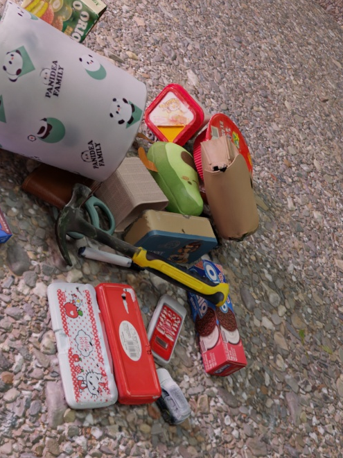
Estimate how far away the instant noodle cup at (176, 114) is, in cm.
140.6
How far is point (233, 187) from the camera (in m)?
1.208
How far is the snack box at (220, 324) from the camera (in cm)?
114.5
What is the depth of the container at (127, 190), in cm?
115.9
